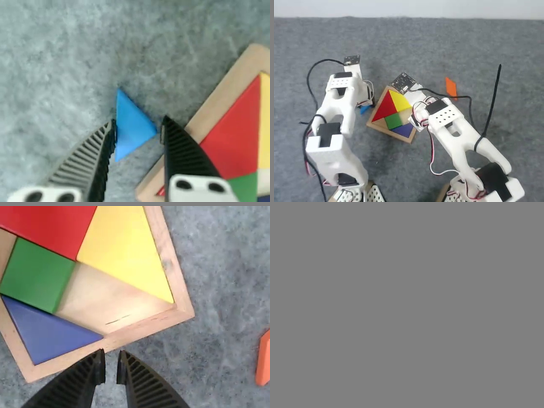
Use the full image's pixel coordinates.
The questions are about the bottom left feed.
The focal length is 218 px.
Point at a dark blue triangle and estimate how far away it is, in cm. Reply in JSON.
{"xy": [48, 334], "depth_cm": 14.1}
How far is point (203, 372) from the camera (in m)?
0.164
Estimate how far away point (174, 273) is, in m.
0.142
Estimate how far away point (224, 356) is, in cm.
16.3
